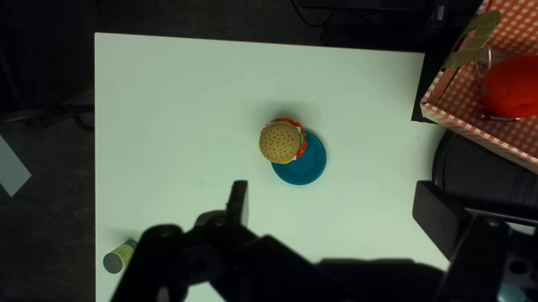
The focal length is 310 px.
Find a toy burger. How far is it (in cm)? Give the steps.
Pixel: (283, 136)
Edges: (273, 120), (291, 161)
Size in pixels = √((291 - 273)² + (161 - 120)²) = 45 px
Physical size ≈ 7.2 cm
Distance from the camera = focal length × physical size / size in pixels = 310 × 7.2 / 45 = 49.6 cm
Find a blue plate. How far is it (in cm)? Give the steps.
Pixel: (299, 172)
Edges: (284, 180), (322, 144)
Size in pixels = √((322 - 284)² + (180 - 144)²) = 52 px
Physical size ≈ 9.4 cm
Distance from the camera = focal length × physical size / size in pixels = 310 × 9.4 / 52 = 56.0 cm
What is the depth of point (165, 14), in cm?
138.1
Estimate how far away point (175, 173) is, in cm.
61.6
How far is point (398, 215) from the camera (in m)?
0.530
